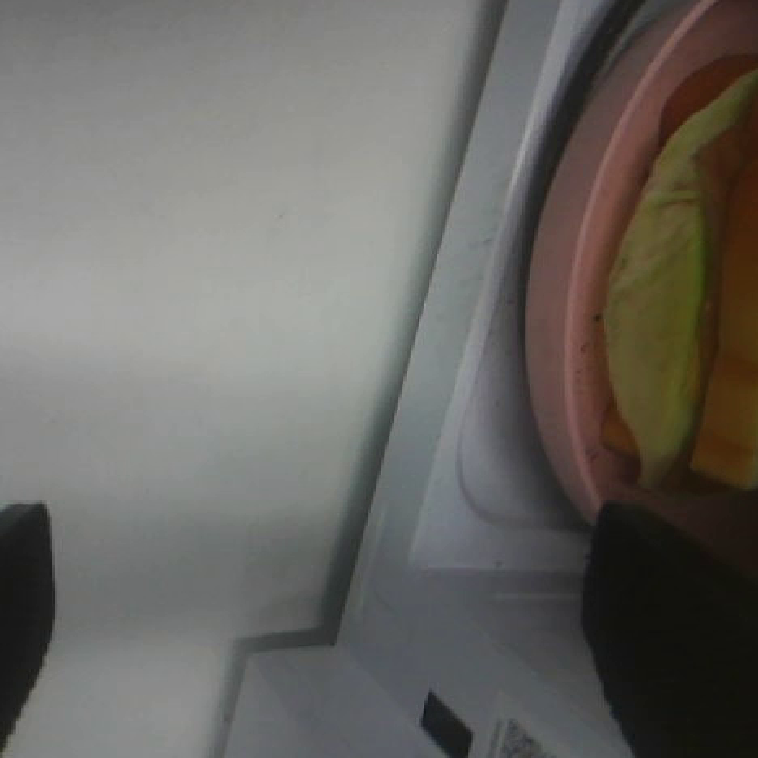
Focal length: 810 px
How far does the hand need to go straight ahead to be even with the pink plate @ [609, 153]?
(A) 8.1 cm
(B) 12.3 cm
(B) 12.3 cm

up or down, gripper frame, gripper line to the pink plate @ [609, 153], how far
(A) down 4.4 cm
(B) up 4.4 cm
(B) up 4.4 cm

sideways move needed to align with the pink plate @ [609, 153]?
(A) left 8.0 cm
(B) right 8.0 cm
(B) right 8.0 cm

